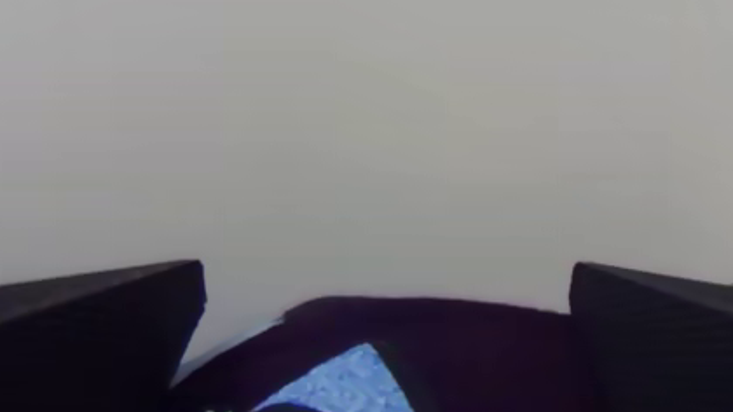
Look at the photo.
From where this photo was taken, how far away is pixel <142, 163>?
Close to 27.3 centimeters.

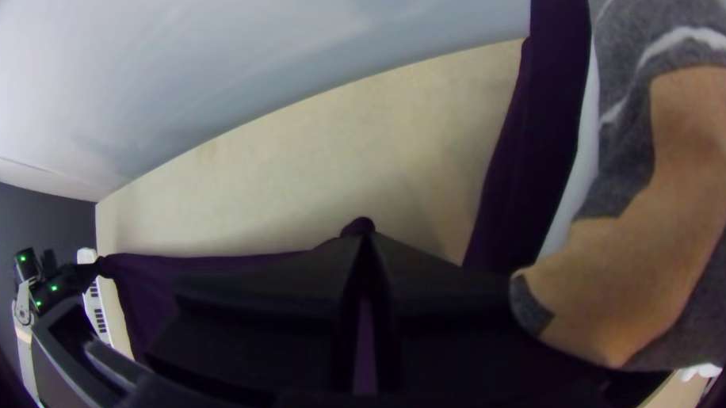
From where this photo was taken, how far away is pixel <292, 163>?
Close to 23.5 centimeters.

